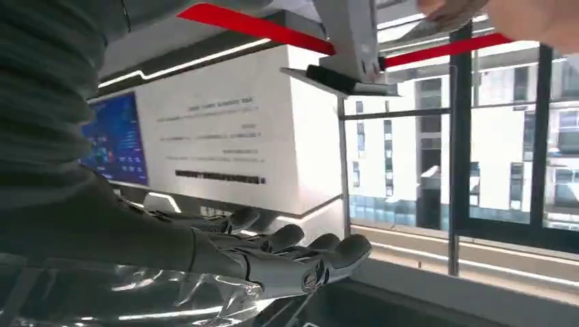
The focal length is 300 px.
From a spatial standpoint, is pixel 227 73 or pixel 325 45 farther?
pixel 227 73

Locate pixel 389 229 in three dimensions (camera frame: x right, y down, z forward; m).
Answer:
(1.254, 0.813, 3.720)

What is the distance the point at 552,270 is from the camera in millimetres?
2893

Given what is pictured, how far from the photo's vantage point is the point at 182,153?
4.181m

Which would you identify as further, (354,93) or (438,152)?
(438,152)

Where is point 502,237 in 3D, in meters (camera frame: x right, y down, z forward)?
(2.134, 0.721, 2.933)

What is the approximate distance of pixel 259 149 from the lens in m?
3.355

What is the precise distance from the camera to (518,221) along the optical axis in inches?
113.22

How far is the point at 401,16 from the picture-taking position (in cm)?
298.7

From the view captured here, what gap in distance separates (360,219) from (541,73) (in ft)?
7.885

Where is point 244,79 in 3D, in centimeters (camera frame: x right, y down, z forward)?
(-50.9, -97.3, 331.7)

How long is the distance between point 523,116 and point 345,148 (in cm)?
183.7

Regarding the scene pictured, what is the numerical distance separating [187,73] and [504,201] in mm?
3922

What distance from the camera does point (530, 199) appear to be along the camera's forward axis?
2784mm

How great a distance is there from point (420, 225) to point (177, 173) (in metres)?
3.353

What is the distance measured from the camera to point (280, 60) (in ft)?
9.887

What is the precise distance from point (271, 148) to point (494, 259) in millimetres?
2708

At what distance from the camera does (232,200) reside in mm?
3767

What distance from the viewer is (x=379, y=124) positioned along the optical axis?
3547 mm

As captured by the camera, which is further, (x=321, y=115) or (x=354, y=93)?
(x=321, y=115)

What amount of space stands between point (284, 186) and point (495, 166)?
2144 millimetres
